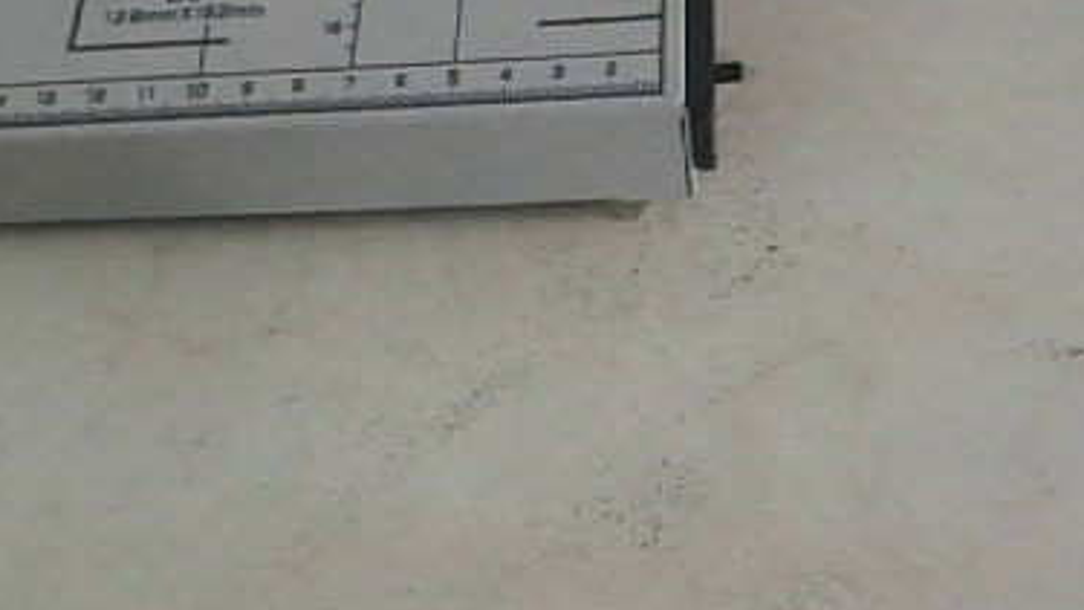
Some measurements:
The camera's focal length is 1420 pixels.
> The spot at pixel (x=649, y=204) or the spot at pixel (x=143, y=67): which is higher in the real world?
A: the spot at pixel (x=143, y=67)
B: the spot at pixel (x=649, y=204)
A
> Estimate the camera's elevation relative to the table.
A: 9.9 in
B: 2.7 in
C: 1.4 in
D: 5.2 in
A
